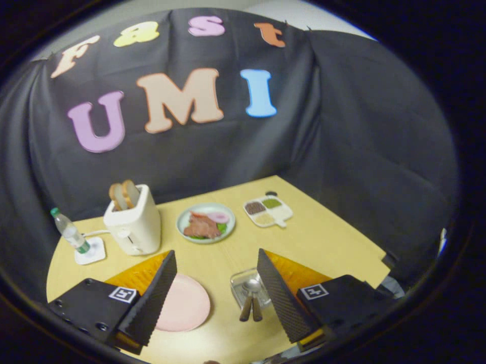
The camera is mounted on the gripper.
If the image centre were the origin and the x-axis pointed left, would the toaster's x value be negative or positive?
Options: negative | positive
positive
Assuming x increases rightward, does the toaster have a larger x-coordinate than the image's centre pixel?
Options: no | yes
no
